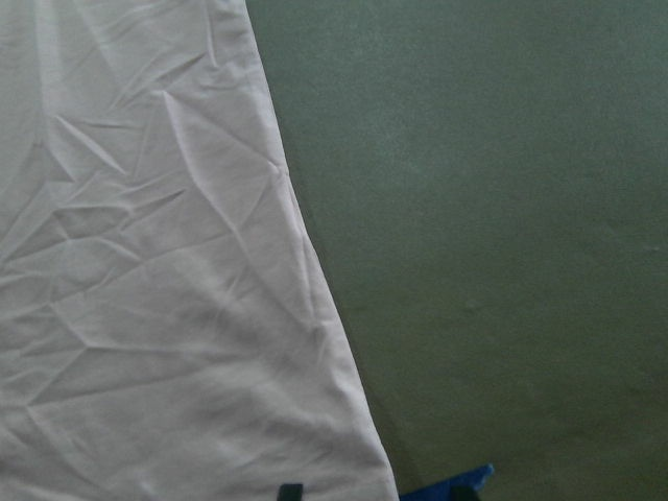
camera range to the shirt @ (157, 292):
20.2 cm
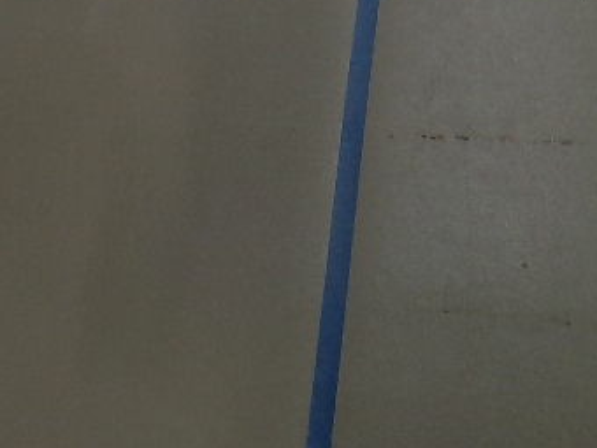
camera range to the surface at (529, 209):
35.1 cm
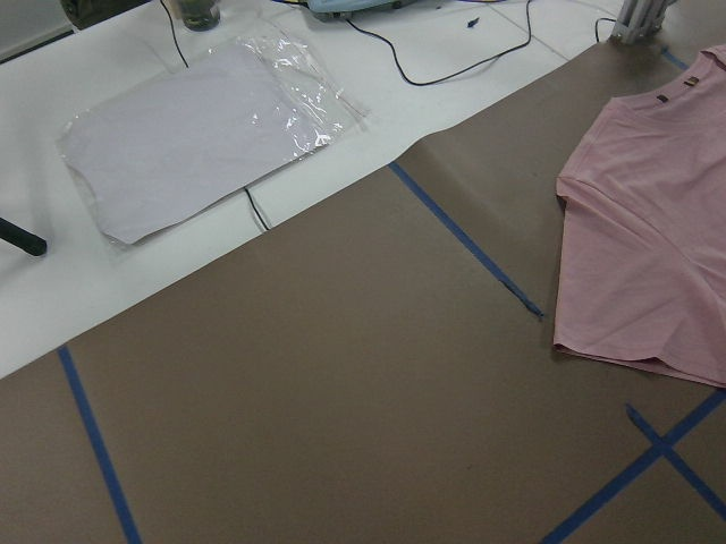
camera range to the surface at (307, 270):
56.4 cm
